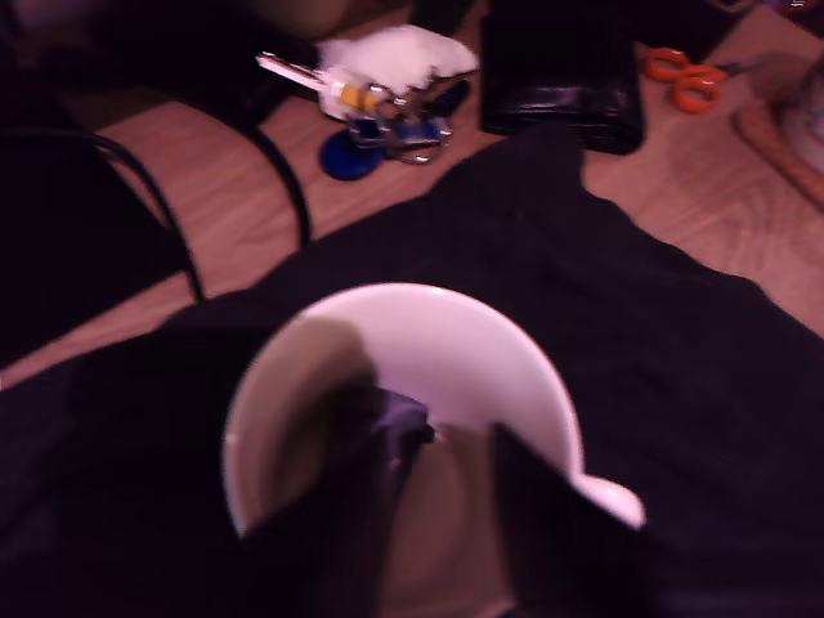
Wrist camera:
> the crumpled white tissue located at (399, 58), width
3.5 cm
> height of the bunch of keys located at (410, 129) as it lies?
2.1 cm
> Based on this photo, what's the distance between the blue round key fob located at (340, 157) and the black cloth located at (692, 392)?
18.1 cm
